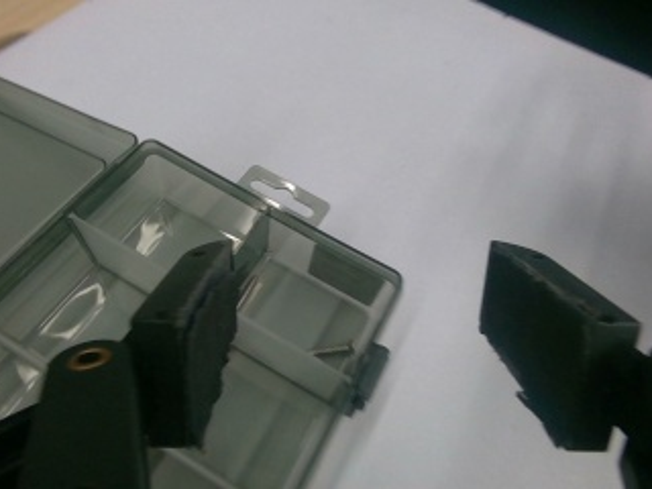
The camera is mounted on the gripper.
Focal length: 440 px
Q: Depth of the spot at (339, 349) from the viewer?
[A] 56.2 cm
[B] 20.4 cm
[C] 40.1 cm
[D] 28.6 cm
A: [B]
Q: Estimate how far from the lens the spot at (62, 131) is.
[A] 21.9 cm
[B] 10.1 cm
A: [A]
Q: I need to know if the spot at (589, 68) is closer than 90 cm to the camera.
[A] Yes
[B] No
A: [A]
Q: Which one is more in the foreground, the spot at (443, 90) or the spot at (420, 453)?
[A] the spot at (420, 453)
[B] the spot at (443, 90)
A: [A]
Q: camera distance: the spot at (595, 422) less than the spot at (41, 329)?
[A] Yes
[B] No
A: [A]
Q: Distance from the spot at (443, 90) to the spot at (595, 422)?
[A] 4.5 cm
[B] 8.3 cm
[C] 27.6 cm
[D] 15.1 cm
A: [C]
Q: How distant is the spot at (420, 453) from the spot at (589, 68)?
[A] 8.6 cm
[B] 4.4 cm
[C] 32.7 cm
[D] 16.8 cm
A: [C]
